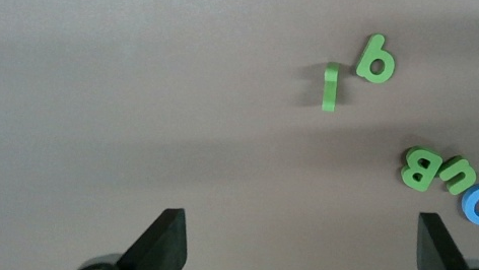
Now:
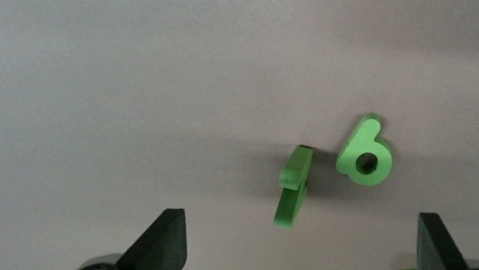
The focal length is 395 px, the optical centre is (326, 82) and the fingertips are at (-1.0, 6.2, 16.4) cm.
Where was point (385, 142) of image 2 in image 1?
[388, 51]
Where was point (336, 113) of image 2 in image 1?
[351, 36]
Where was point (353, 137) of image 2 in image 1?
[367, 48]
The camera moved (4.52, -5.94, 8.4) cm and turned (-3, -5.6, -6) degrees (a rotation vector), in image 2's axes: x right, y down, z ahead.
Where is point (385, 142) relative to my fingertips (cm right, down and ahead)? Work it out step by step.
Match in image 1: (388, 51)
Lens distortion: small
Corrected for the turn = (388, 51) rotated by (3, 5.6, 6) degrees = (433, 38)
Parallax in y = 38 - 142 = -104 px
Pixels from centre = 38 - 82 = -44 px
Depth = (focal length · move down - pixels from centre · move ahead) / parallax = (395 · (-5.94) - (-44) · 8.4) / (-104) = (-2346.3 - (-369.6)) / (-104) = -1976.7 / (-104) = 19.0 cm
Right of the camera = (x - centre x) · depth / focal length = (385 - 326) · 19.0 / 395 = 2.8 cm
Down from the camera = (y - centre y) · depth / focal length = (142 - 82) · 19.0 / 395 = 2.9 cm
From the fingertips = (right, down, depth) - fingertips = (2.8, 2.9, 19.0) - (-1.0, 6.2, 16.4) = (3.8, -3.3, 2.6) cm
Is that point where the fingertips would close? no
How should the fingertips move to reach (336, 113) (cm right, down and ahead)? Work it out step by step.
Match in image 1: (351, 36)
Lens distortion: small
Corrected for the turn = (351, 36) rotated by (3, 5.6, 6) degrees = (396, 19)
Parallax in y = 19 - 113 = -94 px
Pixels from centre = 19 - 82 = -63 px
Depth = (focal length · move down - pixels from centre · move ahead) / parallax = (395 · (-5.94) - (-63) · 8.4) / (-94) = (-2346.3 - (-529.2)) / (-94) = -1817.1 / (-94) = 19.3 cm
Right of the camera = (x - centre x) · depth / focal length = (336 - 326) · 19.3 / 395 = 0.5 cm
Down from the camera = (y - centre y) · depth / focal length = (113 - 82) · 19.3 / 395 = 1.5 cm
From the fingertips = (right, down, depth) - fingertips = (0.5, 1.5, 19.3) - (-1.0, 6.2, 16.4) = (1.5, -4.7, 2.9) cm
Is that point where the fingertips would close? no
